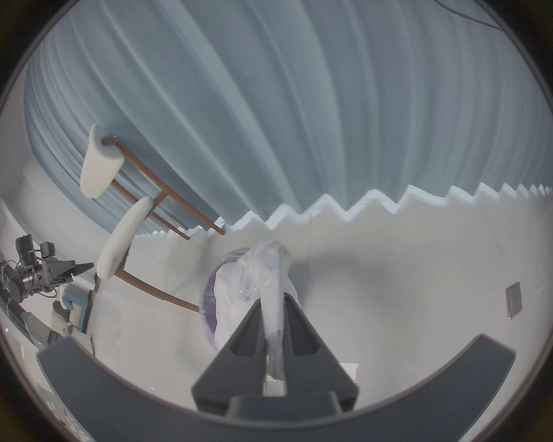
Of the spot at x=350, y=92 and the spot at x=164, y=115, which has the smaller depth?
The spot at x=350, y=92.

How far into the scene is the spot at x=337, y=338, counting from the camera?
About 34.7 centimetres.

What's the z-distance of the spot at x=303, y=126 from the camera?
About 42.3 centimetres.

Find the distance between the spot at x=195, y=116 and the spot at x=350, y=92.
About 42.8 centimetres.

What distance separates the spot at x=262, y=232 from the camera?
About 71.4 centimetres.

